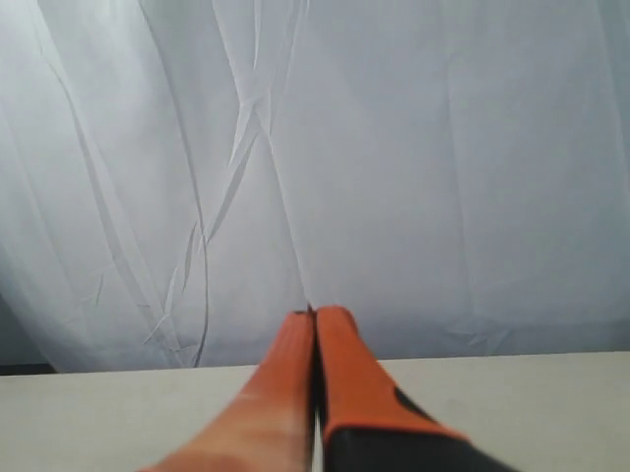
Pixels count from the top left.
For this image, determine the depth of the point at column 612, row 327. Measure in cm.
It's about 67.7 centimeters away.

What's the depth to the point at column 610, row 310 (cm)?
66.9 centimeters from the camera.

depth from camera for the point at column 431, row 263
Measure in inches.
I'd estimate 27.3 inches.

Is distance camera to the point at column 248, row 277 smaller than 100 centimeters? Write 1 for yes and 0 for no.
1

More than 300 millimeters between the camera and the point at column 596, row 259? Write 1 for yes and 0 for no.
1

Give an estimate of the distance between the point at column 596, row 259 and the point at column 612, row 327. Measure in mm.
That's roughly 109 millimeters.

